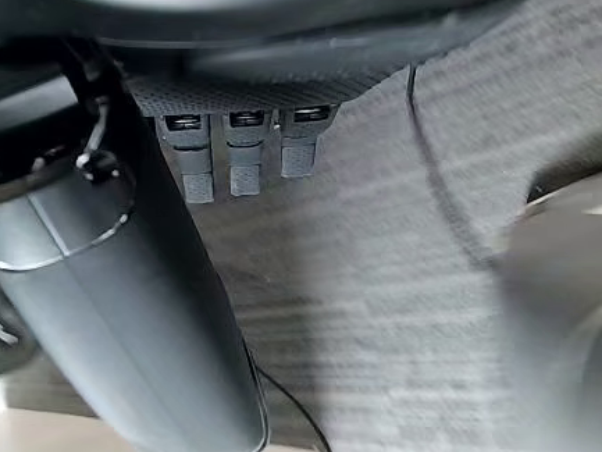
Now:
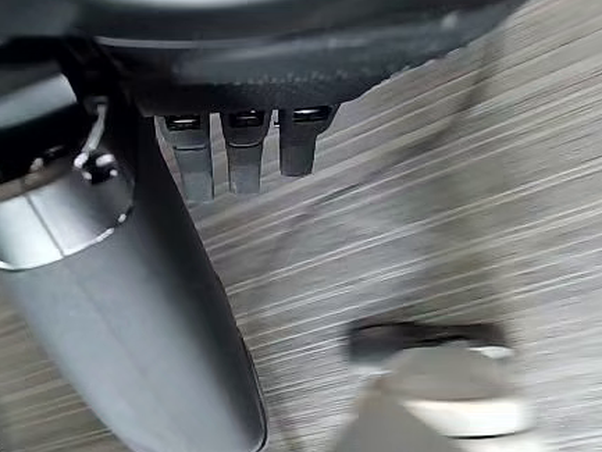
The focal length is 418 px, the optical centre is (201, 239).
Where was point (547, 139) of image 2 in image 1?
out of view
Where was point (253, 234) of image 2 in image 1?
hidden
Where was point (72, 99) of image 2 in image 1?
on the gripper
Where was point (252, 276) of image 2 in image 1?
hidden
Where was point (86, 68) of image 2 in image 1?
on the gripper
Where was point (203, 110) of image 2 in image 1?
on the gripper
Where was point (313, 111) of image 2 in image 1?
on the gripper
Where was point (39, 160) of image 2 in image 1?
on the gripper
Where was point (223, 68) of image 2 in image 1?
on the gripper
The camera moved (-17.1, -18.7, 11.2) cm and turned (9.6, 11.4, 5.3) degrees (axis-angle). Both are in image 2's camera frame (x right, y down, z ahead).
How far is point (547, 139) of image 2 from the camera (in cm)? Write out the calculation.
In image 1: out of view, so can't triangulate
Depth ≈ 49.1 cm
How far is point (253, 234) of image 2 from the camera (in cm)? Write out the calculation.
In image 1: hidden, so can't triangulate
Depth ≈ 62.4 cm
